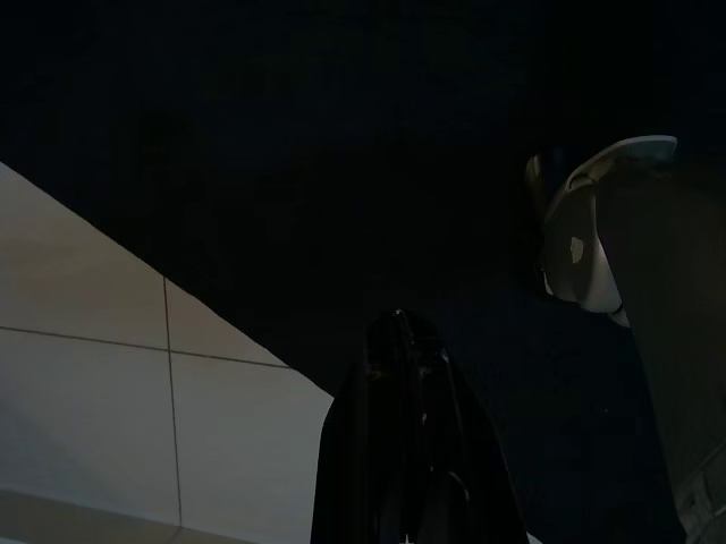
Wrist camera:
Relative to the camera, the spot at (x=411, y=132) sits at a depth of 53.0 cm.
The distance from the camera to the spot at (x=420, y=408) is 7.2 cm.
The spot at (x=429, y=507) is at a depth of 6.4 cm.
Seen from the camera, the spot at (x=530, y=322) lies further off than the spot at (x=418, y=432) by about 50.8 cm.
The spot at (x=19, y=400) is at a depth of 87.0 cm.
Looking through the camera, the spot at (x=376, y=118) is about 52.1 cm away.
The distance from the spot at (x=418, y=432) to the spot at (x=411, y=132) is 50.1 cm.
